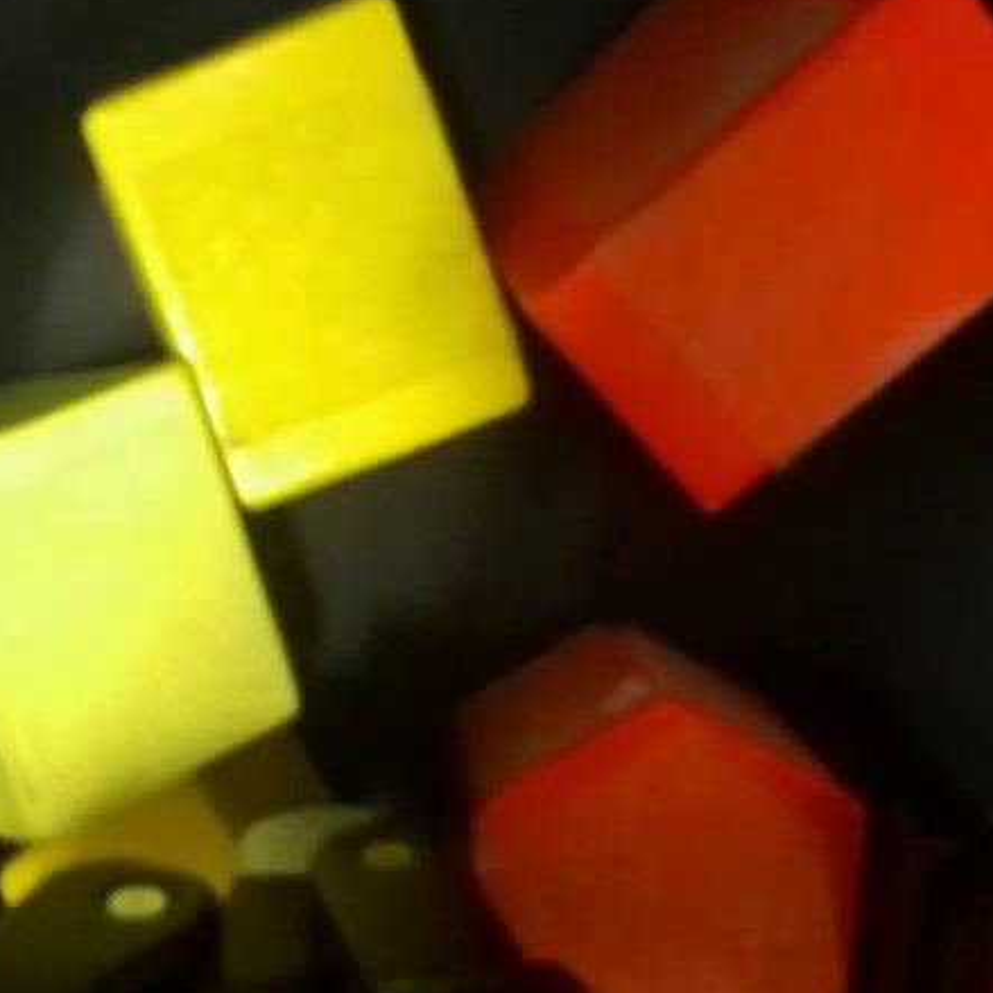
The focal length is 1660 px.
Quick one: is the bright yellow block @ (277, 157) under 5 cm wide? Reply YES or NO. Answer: YES
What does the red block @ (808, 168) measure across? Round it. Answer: The red block @ (808, 168): about 4 cm.
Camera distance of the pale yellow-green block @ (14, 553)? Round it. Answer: It's roughly 14 cm from the lens.
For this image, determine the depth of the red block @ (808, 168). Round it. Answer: It's roughly 14 cm from the lens.
